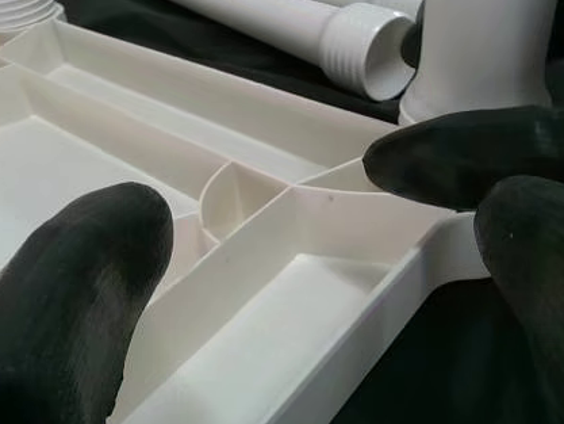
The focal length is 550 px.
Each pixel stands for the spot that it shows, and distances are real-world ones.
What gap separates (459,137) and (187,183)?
13.1 cm

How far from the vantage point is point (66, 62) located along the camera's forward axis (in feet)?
1.117

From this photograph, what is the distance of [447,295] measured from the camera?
0.185 meters

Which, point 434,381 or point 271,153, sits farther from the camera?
point 271,153

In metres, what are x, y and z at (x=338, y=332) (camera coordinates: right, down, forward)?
(0.014, 0.030, 0.143)

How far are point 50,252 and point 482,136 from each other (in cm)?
9.8

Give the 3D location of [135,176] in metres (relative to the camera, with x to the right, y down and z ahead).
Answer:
(-0.067, -0.016, 0.252)

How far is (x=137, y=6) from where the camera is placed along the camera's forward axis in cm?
41.4

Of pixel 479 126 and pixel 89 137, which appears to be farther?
pixel 89 137

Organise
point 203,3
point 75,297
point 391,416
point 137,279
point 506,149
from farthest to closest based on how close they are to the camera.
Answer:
1. point 203,3
2. point 391,416
3. point 506,149
4. point 137,279
5. point 75,297

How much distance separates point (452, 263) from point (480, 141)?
6.0cm

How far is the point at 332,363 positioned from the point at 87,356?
0.085m

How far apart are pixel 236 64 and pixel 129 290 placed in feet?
0.874

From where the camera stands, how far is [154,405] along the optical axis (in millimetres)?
156

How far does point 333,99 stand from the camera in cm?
28.4

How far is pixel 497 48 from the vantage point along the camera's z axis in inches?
6.34

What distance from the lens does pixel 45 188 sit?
25.3 cm

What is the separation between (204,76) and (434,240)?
0.152 m

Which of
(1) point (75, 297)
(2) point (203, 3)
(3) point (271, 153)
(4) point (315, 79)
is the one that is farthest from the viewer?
(2) point (203, 3)

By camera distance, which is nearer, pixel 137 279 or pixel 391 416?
pixel 137 279

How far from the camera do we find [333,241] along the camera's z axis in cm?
19.3

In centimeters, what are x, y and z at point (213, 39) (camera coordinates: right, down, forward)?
(-4.6, -11.5, 36.2)

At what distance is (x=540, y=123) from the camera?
12.3 centimetres
